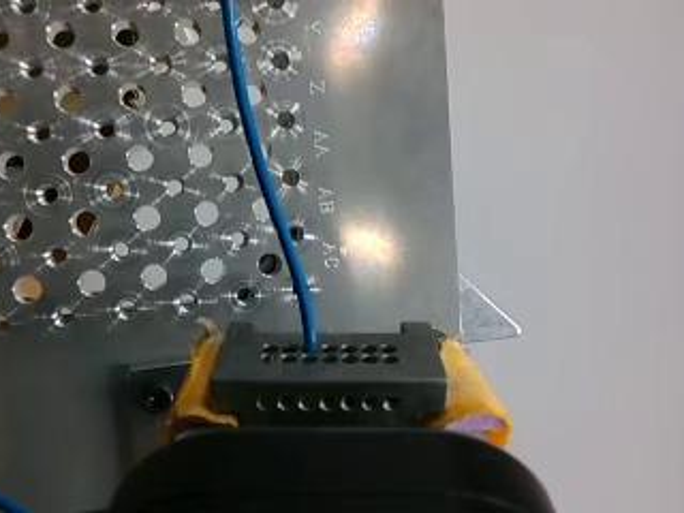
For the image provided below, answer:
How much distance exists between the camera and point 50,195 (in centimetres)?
20.7

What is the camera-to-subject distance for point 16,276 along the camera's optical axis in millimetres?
205

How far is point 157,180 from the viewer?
215 millimetres

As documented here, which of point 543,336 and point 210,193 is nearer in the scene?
point 210,193

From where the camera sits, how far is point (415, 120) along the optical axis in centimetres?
23.8

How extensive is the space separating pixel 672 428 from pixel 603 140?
0.445 ft

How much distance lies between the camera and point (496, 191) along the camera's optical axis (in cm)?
26.0

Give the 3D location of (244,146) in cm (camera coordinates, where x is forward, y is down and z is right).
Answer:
(22.2, -3.8, -3.4)

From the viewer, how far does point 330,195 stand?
0.23 metres

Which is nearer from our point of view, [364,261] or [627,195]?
[364,261]

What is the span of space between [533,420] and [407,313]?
8.3 cm

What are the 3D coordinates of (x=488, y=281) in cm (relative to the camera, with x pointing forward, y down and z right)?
(26.4, 1.0, 6.0)

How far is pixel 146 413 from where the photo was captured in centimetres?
21.8

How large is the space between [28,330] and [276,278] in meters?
0.08

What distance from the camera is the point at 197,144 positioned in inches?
8.59

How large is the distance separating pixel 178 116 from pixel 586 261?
0.17 meters

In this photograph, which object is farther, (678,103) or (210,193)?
(678,103)

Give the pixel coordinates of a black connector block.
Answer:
(323, 375)
